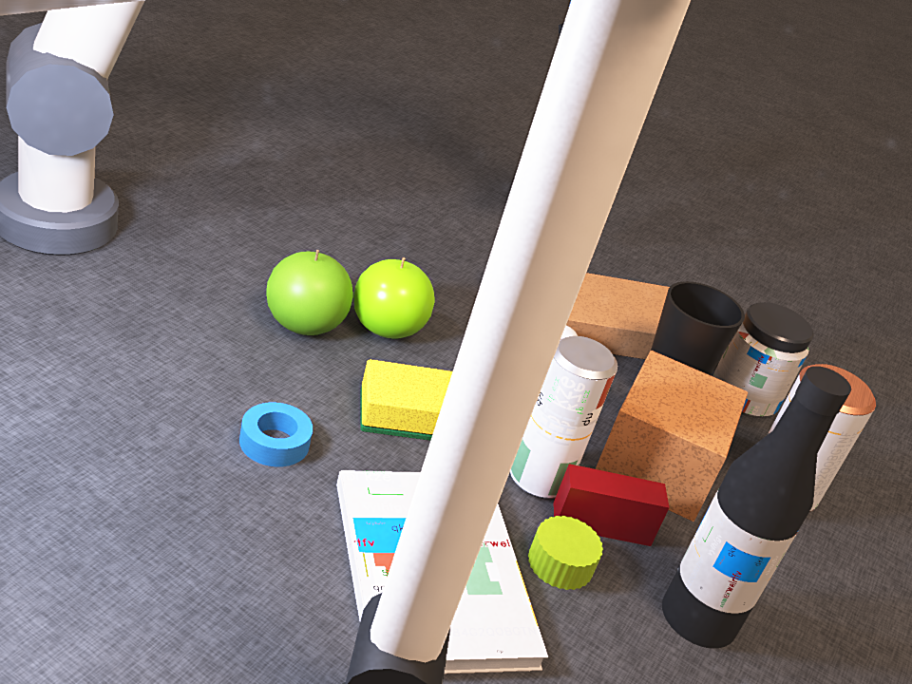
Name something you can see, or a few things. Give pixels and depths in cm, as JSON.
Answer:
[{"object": "box", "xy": [674, 431], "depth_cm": 86.6}]

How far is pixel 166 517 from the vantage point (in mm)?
766

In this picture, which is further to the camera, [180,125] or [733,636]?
[180,125]

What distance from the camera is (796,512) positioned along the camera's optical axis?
71.0 cm

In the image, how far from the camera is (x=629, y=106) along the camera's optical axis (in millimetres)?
389

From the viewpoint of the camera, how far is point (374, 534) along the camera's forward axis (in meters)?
0.779

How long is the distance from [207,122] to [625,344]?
22.98 inches

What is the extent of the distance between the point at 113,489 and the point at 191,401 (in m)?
0.118

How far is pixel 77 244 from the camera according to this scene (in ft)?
3.253

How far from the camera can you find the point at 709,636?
0.778m

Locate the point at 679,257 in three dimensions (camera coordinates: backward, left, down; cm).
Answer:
(-128.6, -27.0, -10.2)

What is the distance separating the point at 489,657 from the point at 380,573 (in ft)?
0.320

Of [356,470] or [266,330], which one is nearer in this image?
[356,470]

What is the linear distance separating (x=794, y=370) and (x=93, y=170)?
0.691m

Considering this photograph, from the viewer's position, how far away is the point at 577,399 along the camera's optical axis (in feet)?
2.664

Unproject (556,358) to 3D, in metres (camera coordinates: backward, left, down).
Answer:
(-0.810, -0.076, 0.013)

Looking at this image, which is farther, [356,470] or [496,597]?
[356,470]

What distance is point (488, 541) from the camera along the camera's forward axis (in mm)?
800
